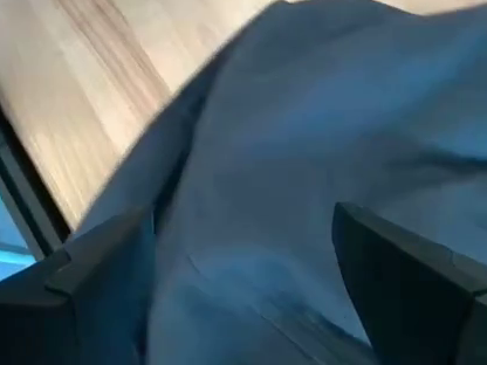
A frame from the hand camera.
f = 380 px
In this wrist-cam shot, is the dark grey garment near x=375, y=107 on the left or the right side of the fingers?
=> right
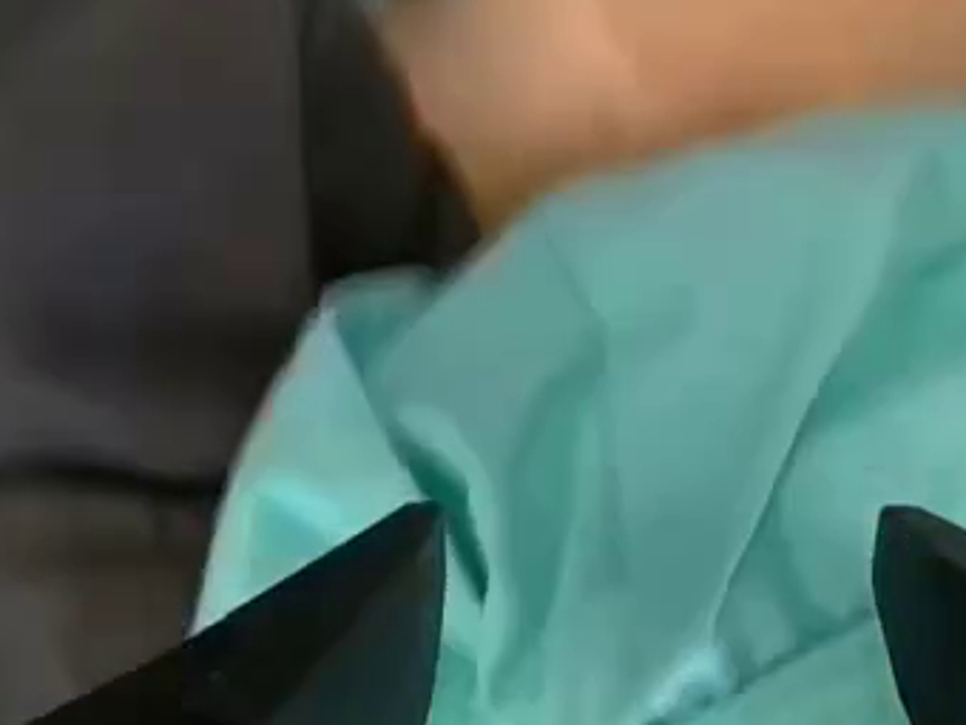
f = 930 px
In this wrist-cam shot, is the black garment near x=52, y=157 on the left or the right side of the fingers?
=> left
